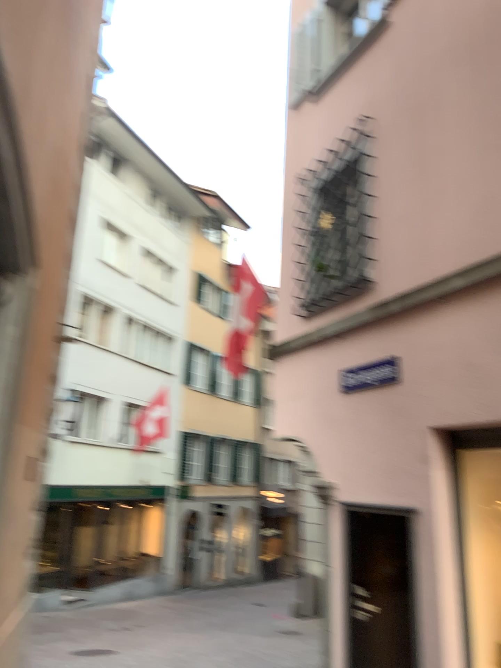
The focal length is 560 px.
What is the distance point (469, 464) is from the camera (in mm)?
3938

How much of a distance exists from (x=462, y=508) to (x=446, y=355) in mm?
1107

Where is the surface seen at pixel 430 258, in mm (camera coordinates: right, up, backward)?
(1340, 552, -4176)

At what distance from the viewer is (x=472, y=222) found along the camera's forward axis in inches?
152

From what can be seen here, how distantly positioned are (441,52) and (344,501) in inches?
147

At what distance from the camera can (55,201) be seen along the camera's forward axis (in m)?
3.01

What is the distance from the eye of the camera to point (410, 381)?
13.8 ft

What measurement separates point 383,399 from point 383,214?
1578mm

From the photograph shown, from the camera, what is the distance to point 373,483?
4445 millimetres

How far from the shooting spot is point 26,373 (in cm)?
293

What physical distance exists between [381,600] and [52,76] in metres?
4.03

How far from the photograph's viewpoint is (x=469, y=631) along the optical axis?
3.81 metres

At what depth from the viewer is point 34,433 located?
3.30 m

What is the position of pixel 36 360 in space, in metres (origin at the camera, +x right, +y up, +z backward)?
(-1.20, -0.16, -3.11)

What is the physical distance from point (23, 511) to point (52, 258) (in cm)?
149

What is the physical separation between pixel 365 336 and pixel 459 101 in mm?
1960

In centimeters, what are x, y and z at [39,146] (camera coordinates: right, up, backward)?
(-98, 86, -257)

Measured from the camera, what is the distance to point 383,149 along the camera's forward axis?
494 centimetres
